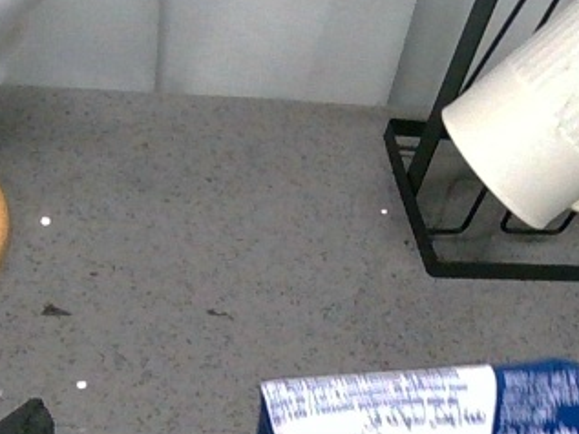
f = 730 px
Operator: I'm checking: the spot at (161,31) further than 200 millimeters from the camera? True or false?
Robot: true
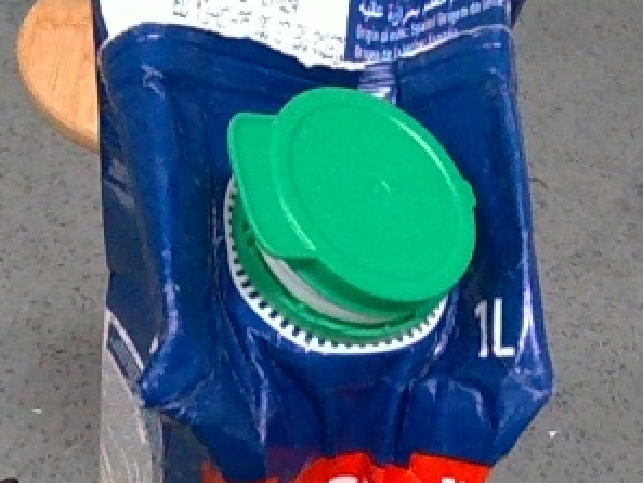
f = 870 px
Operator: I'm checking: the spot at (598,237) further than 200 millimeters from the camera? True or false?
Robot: true
